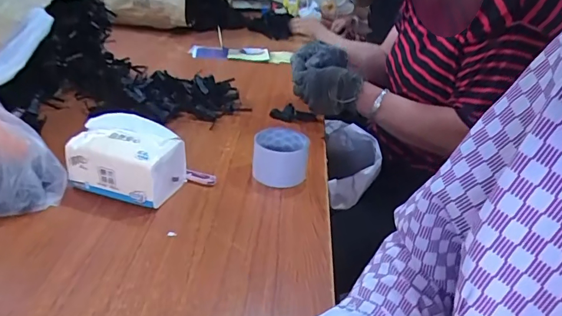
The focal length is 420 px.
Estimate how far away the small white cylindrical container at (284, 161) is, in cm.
66.4
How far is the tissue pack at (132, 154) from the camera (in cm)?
59.3
